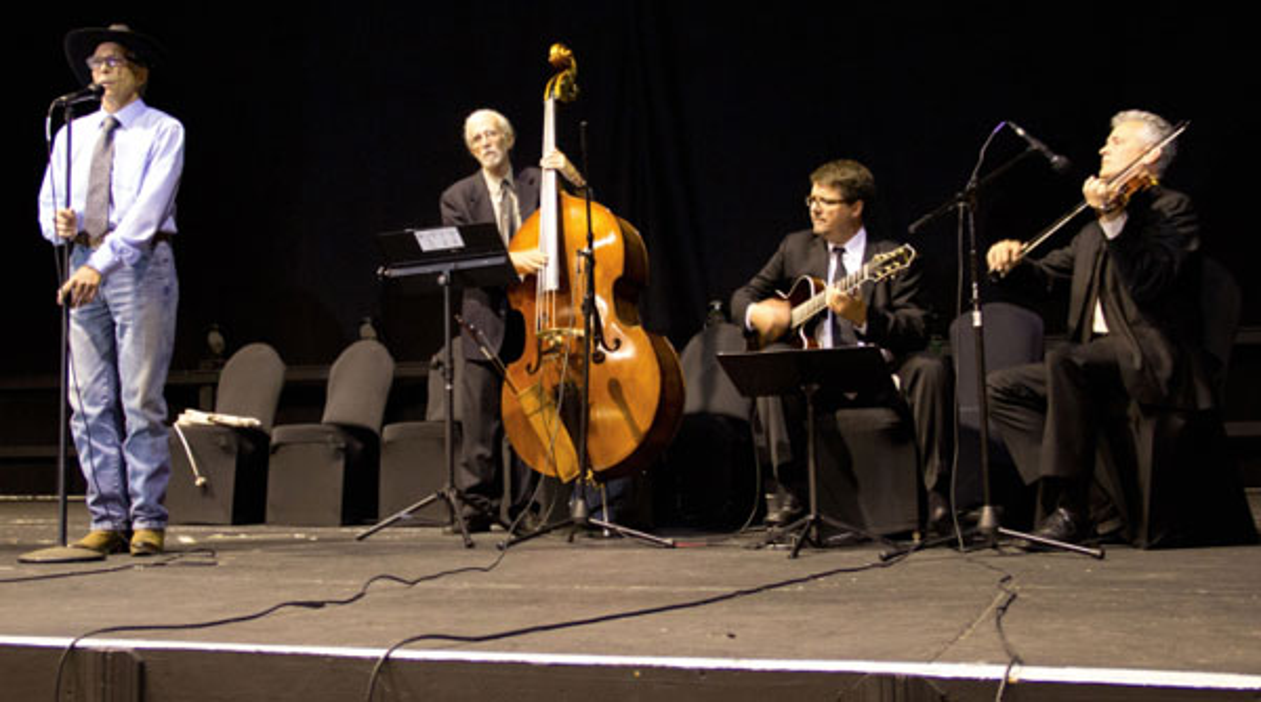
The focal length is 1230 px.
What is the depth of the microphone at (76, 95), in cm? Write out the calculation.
Edges: (50, 108), (102, 86)
Actual span across the line of sight ≈ 15.8 cm
Span in pixels = sqrt((102 - 50)^2 + (108 - 86)^2) = 56 px
Depth = focal length * actual span / span in pixels = 1230 * 15.8 / 56 = 347.0 cm
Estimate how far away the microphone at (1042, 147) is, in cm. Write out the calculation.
Edges: (1005, 124), (1069, 167)
Actual span across the line of sight ≈ 19.3 cm
Span in pixels = sqrt((1069 - 1005)^2 + (167 - 124)^2) = 77 px
Depth = focal length * actual span / span in pixels = 1230 * 19.3 / 77 = 308.3 cm
